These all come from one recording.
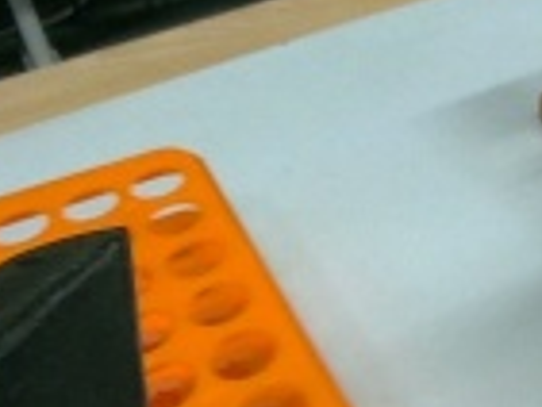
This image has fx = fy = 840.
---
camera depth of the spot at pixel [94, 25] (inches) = 78.8
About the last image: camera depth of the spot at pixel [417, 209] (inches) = 13.4
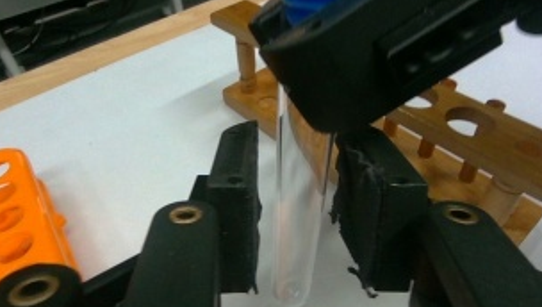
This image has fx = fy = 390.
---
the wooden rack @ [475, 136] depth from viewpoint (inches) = 7.1
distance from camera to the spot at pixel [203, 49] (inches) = 16.6
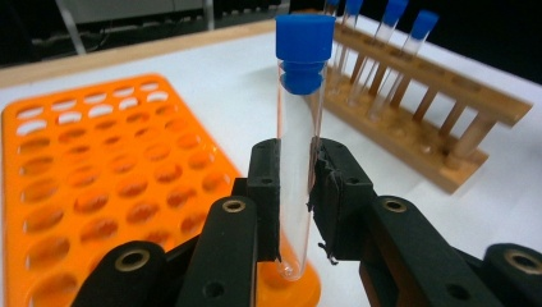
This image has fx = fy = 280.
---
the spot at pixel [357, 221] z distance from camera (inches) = 3.0
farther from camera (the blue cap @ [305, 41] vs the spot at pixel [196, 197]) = spot at pixel [196, 197]
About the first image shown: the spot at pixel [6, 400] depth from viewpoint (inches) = 2.9
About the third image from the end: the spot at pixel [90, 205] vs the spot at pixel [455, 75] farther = spot at pixel [455, 75]
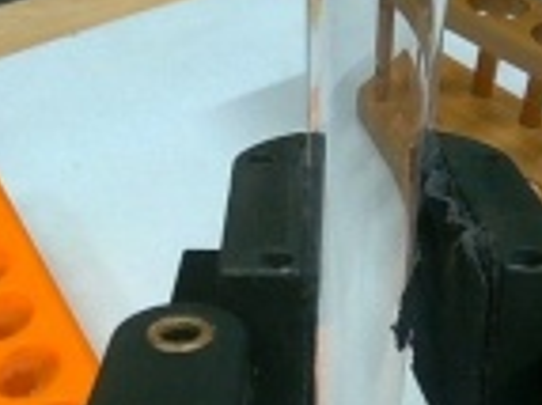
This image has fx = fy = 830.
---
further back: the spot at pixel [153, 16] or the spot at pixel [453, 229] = spot at pixel [153, 16]
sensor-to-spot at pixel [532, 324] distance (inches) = 2.9
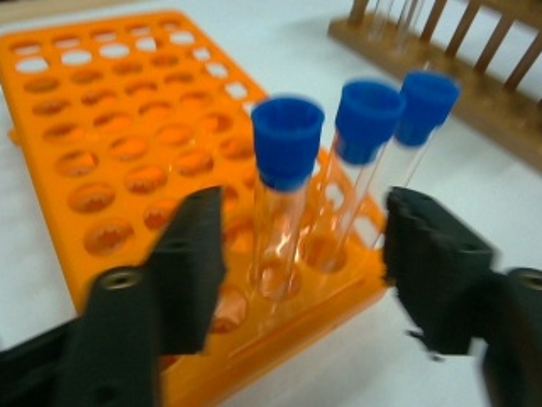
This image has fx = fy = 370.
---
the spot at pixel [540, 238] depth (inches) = 8.8
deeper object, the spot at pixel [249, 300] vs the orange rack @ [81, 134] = orange rack @ [81, 134]
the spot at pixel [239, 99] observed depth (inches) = 8.0
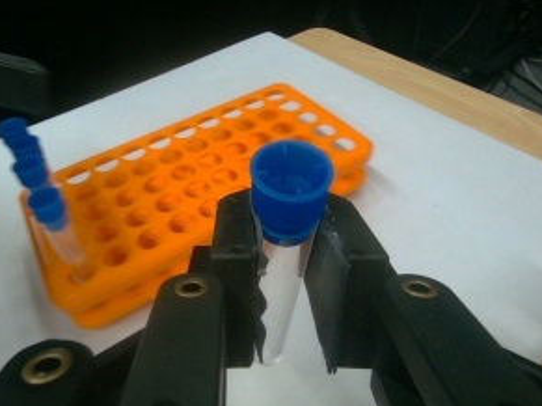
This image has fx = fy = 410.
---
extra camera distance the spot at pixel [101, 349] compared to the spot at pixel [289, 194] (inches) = 7.0
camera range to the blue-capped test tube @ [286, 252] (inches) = 3.1
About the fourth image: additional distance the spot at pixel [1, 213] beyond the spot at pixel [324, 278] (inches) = 7.4
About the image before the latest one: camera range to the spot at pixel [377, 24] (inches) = 13.8
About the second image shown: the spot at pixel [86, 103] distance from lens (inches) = 14.2
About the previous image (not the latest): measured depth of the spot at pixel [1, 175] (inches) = 8.4
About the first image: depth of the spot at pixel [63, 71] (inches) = 20.6
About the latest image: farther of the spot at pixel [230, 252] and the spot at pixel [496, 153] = spot at pixel [496, 153]
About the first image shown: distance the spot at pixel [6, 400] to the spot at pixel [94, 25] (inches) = 79.0
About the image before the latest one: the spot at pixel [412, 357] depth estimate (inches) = 6.6
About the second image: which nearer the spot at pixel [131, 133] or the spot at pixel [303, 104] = spot at pixel [303, 104]
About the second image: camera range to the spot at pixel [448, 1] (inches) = 2.7
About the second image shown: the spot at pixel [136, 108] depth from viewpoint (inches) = 13.8
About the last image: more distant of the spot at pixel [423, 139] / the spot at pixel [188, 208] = spot at pixel [423, 139]
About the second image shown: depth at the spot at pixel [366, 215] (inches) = 3.1
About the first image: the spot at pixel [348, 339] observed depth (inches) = 11.4
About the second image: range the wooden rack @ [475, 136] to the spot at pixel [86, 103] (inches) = 12.8
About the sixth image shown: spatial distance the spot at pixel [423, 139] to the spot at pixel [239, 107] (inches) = 6.8
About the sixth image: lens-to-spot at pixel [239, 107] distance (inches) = 13.8
